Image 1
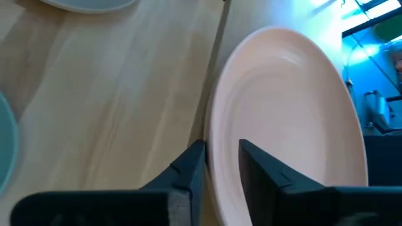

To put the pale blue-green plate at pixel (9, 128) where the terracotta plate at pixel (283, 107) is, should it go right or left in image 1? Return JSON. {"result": "right"}
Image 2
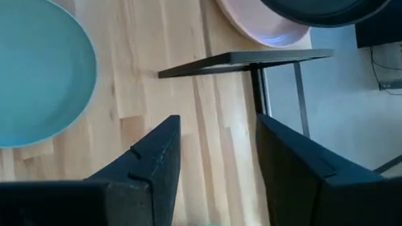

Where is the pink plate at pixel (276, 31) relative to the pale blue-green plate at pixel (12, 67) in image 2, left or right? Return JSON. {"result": "right"}
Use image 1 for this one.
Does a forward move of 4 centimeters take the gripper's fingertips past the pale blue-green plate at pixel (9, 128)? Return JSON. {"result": false}
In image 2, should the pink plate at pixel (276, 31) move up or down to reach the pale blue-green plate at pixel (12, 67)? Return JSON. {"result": "down"}
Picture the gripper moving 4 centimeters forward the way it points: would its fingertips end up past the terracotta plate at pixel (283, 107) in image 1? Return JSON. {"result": false}
